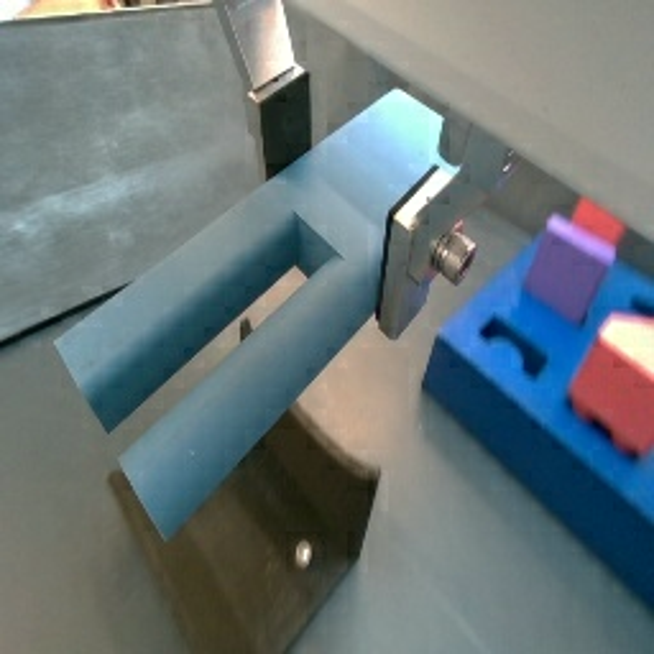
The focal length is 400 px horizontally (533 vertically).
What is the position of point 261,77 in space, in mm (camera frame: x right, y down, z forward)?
(-20, -65, 138)

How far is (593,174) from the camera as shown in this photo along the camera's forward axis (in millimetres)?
62

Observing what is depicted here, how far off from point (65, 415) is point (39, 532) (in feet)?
0.237

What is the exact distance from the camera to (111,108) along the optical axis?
0.400 m

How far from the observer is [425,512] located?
0.933 feet

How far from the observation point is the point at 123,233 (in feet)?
1.286

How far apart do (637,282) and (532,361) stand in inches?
6.56

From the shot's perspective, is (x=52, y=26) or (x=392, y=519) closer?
(x=392, y=519)

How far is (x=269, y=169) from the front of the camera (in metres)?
0.154

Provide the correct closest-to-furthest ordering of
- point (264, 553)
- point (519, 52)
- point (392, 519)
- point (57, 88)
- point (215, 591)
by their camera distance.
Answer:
1. point (519, 52)
2. point (215, 591)
3. point (264, 553)
4. point (392, 519)
5. point (57, 88)

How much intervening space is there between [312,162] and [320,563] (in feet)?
0.611

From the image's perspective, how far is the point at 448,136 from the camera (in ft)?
0.353

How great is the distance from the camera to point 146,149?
0.413 meters

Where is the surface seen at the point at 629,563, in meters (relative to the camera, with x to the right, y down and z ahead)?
(0.203, 0.116, 0.258)

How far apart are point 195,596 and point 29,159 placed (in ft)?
1.081

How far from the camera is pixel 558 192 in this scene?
1.621 ft

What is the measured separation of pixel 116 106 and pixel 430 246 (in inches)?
15.90

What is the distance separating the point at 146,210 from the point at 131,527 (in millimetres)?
262

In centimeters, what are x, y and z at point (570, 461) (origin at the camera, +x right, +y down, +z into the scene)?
(17.1, 6.8, 26.8)

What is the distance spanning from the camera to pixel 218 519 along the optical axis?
25.9 cm

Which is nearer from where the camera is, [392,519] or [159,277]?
[159,277]

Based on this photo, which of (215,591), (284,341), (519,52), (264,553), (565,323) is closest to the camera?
(519,52)

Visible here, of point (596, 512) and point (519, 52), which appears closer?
point (519, 52)
